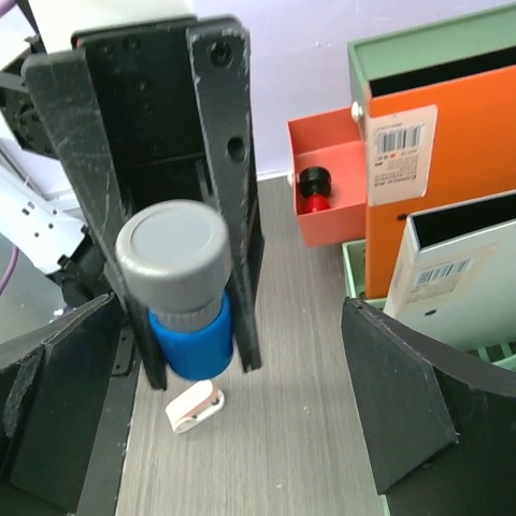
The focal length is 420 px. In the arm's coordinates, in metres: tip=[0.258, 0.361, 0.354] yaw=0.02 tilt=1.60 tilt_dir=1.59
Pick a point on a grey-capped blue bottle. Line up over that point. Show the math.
Grey-capped blue bottle: pixel (173, 246)
Going straight down, the gripper lands at: (228, 308)
Gap right in the image ≈ -0.006 m
Gap up in the image ≈ -0.006 m (measured in the arm's xy plane; from this camera angle, the point appears above the landing spot)
Image right, in the arm's axes = (cos(yaw), sin(yaw)) = (cos(0.02), sin(0.02)) = (1.000, 0.020)
Image up, in the arm's axes = (-sin(yaw), cos(yaw)) = (-0.020, 1.000)
Move = gap right × image right + gap up × image up = -0.006 × (1.000, 0.020) + (-0.006) × (-0.020, 1.000) = (-0.006, -0.006) m
New position = tip + move = (0.258, 0.361) + (-0.006, -0.006) = (0.252, 0.355) m
Distance to move = √((-0.006)² + (-0.006)²) = 0.008 m
Lined up to begin with (within 0.02 m)? 0.008 < 0.02, so yes
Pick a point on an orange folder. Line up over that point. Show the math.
Orange folder: pixel (505, 133)
Going straight down, the gripper lands at: (228, 308)
Gap right in the image ≈ 0.163 m
Gap up in the image ≈ 0.148 m
Image right, in the arm's axes = (cos(yaw), sin(yaw)) = (cos(0.02), sin(0.02)) = (1.000, 0.020)
Image up, in the arm's axes = (-sin(yaw), cos(yaw)) = (-0.020, 1.000)
Move = gap right × image right + gap up × image up = 0.163 × (1.000, 0.020) + 0.148 × (-0.020, 1.000) = (0.160, 0.151) m
New position = tip + move = (0.258, 0.361) + (0.160, 0.151) = (0.418, 0.512) m
Distance to move = √(0.160² + 0.151²) = 0.220 m
Lined up to begin with (within 0.02 m)? 0.220 ≥ 0.02, so no
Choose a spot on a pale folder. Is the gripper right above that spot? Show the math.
Pale folder: pixel (486, 273)
Going straight down, the gripper lands at: (228, 308)
Gap right in the image ≈ 0.126 m
Gap up in the image ≈ 0.062 m
Image right, in the arm's axes = (cos(yaw), sin(yaw)) = (cos(0.02), sin(0.02)) = (1.000, 0.020)
Image up, in the arm's axes = (-sin(yaw), cos(yaw)) = (-0.020, 1.000)
Move = gap right × image right + gap up × image up = 0.126 × (1.000, 0.020) + 0.062 × (-0.020, 1.000) = (0.125, 0.065) m
New position = tip + move = (0.258, 0.361) + (0.125, 0.065) = (0.383, 0.426) m
Distance to move = √(0.125² + 0.065²) = 0.141 m
Lined up (within 0.02 m)? 0.141 ≥ 0.02, so no
